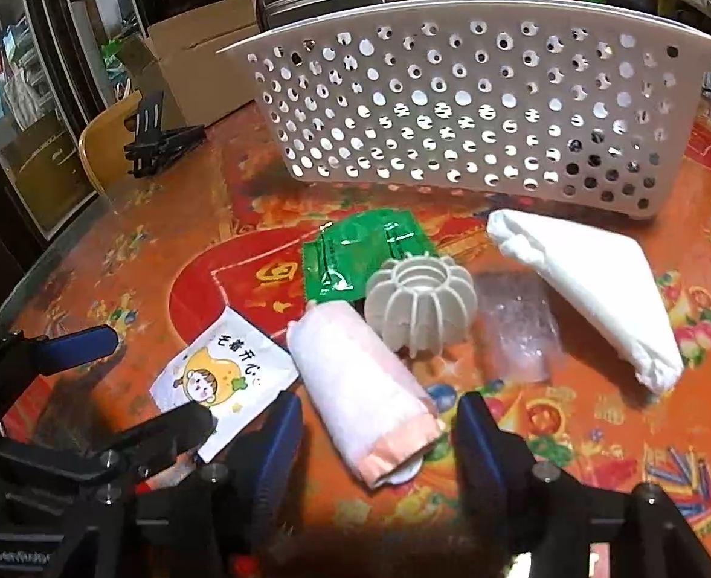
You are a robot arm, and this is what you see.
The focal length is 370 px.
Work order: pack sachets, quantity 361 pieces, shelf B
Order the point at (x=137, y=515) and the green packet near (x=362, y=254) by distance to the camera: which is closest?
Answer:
The point at (x=137, y=515)
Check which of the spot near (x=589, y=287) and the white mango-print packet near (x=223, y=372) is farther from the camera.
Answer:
The white mango-print packet
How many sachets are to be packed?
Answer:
361 pieces
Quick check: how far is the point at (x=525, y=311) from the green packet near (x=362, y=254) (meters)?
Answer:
Roughly 0.084 m
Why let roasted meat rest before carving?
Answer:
Resting helps the meat keep its juices when it is cut.
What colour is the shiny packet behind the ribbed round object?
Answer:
Green
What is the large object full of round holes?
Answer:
A plastic basket
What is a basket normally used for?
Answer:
It is used for holding or carrying things.
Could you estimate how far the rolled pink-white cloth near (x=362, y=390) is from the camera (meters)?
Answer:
Roughly 0.116 m
